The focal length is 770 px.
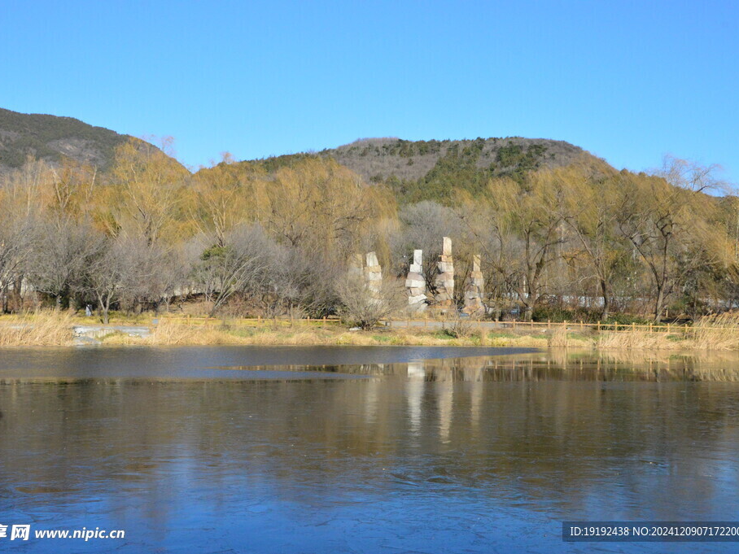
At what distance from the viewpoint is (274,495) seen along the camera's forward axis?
30.8ft

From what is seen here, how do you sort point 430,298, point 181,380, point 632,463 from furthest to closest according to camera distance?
point 430,298 → point 181,380 → point 632,463

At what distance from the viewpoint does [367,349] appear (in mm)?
34125

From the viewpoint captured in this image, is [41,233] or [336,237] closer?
[41,233]

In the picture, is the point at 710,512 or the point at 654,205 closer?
the point at 710,512

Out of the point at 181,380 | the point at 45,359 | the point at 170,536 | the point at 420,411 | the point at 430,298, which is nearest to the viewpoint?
the point at 170,536

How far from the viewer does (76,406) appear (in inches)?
628

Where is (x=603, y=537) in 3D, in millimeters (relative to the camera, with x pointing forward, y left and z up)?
(8133, -2456, -2733)

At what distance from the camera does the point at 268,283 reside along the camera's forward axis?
5094cm

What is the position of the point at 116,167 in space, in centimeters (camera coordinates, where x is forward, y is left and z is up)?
(5975, 1948, 847)

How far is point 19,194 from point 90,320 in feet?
67.6

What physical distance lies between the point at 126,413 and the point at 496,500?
28.1ft

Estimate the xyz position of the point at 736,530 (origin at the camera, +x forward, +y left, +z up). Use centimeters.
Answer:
(841, -398, -275)

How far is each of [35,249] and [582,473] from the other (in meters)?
42.8

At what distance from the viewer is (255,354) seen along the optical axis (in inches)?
1203

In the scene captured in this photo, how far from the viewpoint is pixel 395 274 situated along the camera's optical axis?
6141 cm

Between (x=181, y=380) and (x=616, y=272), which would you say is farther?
(x=616, y=272)

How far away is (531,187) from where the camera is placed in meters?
66.1

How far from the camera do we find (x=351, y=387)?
20297mm

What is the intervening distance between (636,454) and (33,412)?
1109 centimetres

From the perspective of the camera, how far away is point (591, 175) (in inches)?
2223

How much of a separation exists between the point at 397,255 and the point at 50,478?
55503 millimetres

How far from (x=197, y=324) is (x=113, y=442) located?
27.7 meters
